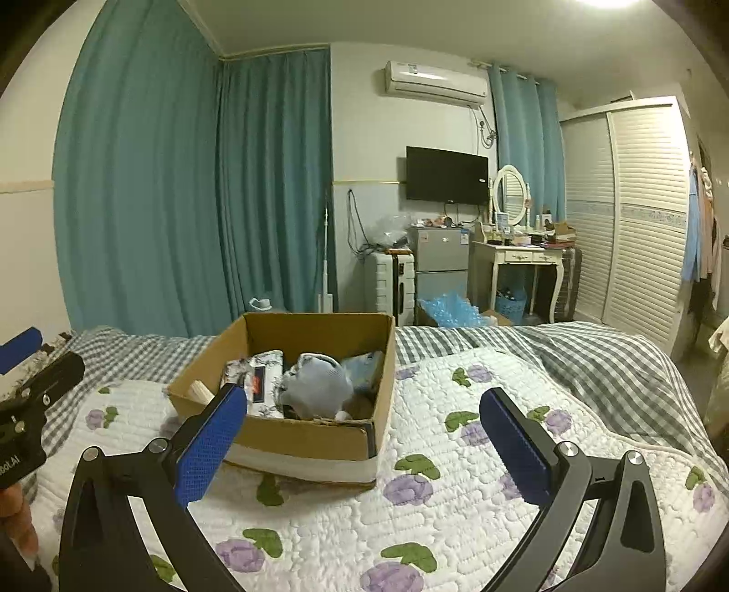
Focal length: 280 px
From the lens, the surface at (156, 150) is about 0.97 m away.
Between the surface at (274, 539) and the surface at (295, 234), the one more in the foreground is the surface at (274, 539).
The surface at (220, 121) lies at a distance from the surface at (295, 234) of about 1.15 m.
